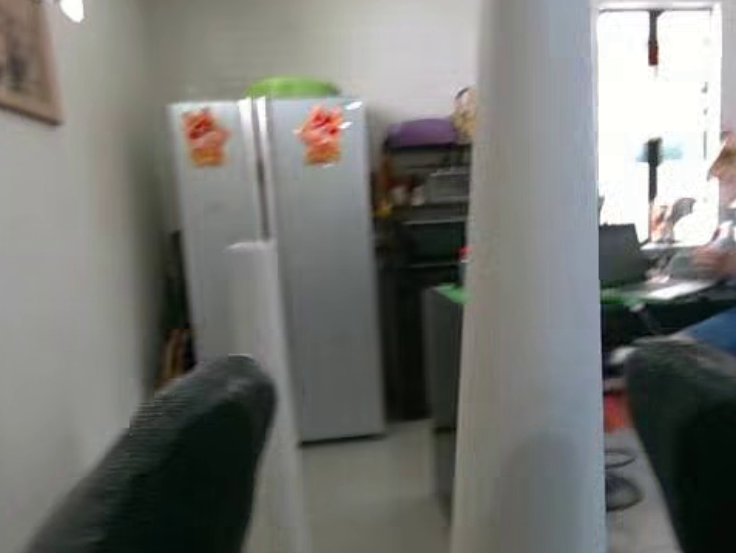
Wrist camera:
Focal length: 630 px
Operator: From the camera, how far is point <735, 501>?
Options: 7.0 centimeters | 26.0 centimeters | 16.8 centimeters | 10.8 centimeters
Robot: 7.0 centimeters
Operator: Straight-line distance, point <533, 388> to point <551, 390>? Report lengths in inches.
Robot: 0.1 inches.
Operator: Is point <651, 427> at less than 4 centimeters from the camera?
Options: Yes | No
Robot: No
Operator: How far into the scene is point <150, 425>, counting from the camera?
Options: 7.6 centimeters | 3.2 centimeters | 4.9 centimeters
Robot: 7.6 centimeters
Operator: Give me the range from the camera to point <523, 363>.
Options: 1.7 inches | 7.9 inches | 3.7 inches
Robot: 3.7 inches
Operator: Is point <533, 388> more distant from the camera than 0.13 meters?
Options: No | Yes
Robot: No
